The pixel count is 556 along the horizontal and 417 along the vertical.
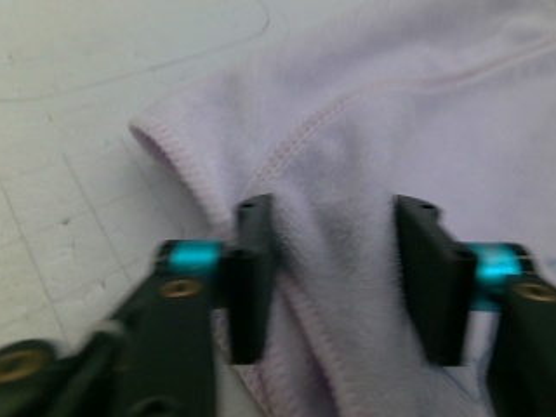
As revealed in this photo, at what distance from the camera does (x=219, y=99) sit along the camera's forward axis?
134 mm

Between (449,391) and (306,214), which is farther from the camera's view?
(306,214)

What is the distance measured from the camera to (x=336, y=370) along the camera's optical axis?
0.086 metres

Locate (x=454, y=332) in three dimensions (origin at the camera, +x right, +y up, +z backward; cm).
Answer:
(3.4, -2.4, -7.2)

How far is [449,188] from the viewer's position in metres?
0.150

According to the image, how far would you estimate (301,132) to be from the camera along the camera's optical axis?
13.7 centimetres

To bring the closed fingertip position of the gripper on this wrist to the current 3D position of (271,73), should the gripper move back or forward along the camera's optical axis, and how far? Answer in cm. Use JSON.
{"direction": "forward", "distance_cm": 4.3}

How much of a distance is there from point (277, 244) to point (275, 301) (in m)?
0.014

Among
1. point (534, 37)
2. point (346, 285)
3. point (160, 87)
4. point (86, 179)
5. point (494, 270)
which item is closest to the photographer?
point (494, 270)

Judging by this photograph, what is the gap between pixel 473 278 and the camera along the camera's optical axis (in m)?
0.071

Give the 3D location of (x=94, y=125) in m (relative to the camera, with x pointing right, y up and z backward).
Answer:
(-0.068, 0.031, -0.144)

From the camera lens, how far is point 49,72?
15.6 cm

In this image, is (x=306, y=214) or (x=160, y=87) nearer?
(x=306, y=214)

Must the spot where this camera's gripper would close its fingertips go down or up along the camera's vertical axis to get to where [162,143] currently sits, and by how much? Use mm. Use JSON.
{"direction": "up", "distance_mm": 25}

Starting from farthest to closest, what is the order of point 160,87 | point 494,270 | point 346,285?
point 160,87, point 346,285, point 494,270

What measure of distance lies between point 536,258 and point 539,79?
0.425 ft

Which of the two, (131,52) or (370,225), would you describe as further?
(131,52)

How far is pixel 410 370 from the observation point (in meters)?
0.087

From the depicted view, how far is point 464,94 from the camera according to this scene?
18.7cm

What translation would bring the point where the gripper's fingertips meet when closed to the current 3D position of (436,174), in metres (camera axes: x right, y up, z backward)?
(0.051, 0.022, -0.041)

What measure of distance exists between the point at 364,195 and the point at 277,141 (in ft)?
0.127

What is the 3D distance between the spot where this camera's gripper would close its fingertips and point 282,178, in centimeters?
2.3

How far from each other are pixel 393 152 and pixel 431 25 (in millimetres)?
103

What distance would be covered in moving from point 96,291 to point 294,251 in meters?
0.059

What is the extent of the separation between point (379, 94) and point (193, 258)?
126 mm

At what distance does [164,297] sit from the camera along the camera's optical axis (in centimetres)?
6.7

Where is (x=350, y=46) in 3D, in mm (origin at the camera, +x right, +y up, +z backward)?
(34, 77, -178)
